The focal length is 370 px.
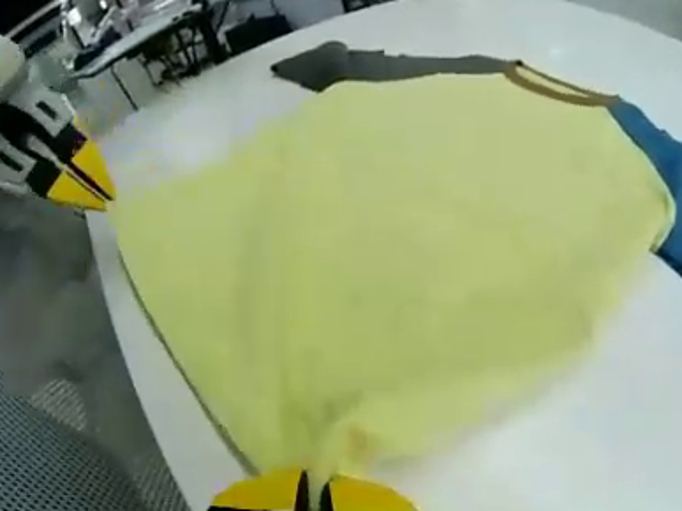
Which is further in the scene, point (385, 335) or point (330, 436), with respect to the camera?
point (385, 335)

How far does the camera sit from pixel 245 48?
2.478m

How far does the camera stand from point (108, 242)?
285mm

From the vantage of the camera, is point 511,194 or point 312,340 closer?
point 312,340

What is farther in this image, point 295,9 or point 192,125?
point 295,9

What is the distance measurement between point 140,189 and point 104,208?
0.364ft

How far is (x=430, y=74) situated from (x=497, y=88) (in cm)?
7.7

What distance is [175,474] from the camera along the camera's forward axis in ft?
0.446

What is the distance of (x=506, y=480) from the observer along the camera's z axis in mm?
112

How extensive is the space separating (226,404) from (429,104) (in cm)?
28.7

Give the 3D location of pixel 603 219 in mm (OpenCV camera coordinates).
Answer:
(158, -27, 185)

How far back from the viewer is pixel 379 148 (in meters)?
0.272

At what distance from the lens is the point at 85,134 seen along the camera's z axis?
21.5cm

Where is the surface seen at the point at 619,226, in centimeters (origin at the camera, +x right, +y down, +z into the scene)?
(16.7, -2.3, 17.8)

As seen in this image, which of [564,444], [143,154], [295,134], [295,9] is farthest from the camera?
[295,9]

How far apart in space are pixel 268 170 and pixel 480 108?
0.187 metres

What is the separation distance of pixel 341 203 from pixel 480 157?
0.344 feet

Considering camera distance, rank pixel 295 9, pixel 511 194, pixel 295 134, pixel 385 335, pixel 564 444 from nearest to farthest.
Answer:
pixel 564 444, pixel 385 335, pixel 511 194, pixel 295 134, pixel 295 9

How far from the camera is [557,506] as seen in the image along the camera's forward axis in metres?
0.099

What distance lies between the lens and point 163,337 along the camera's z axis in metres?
0.196

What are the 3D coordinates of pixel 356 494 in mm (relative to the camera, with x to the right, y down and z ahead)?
(6, 64, 86)

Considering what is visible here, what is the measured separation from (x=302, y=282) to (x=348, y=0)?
2286 millimetres

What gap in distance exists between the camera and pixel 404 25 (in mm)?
553
